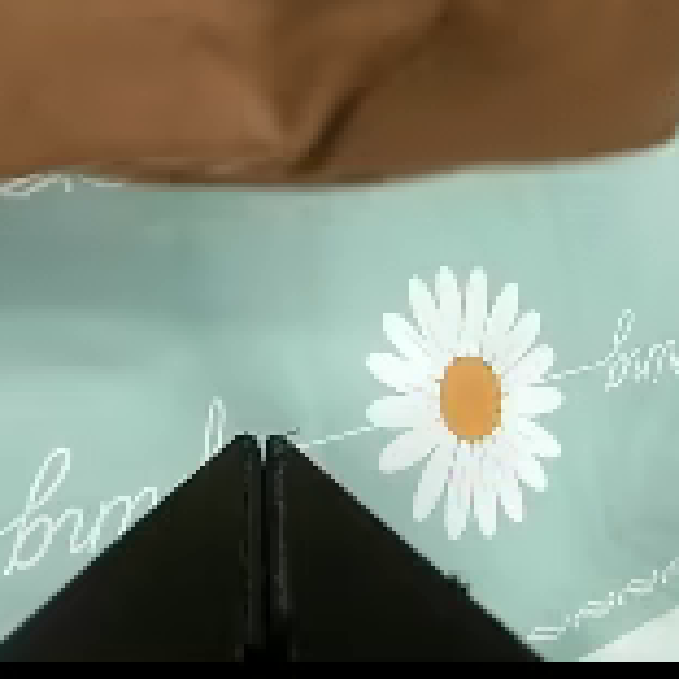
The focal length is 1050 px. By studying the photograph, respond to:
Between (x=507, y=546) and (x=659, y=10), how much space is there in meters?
0.31

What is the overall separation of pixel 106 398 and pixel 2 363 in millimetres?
40

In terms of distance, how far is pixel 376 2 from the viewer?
453 mm

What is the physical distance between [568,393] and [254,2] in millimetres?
237

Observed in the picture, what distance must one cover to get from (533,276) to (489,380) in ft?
0.19

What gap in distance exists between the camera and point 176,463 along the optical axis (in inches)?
14.96

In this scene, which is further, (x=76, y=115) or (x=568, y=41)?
(x=568, y=41)

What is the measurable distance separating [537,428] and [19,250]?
25.9 cm

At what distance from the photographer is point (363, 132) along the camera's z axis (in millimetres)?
444

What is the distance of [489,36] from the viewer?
49.8 centimetres

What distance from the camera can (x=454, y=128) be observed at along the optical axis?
0.48 meters

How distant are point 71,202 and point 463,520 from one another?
220 mm

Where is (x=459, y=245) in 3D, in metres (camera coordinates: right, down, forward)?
(0.054, -0.042, 0.476)

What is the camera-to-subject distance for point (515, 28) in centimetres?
50.8

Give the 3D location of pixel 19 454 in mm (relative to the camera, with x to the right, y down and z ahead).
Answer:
(-107, 39, 345)

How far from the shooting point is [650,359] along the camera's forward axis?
55.1 centimetres

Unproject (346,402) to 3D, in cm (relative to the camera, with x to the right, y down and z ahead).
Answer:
(0.3, 2.6, 43.0)

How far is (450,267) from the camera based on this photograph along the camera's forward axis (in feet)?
1.55

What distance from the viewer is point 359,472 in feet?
1.41

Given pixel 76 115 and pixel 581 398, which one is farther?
pixel 581 398
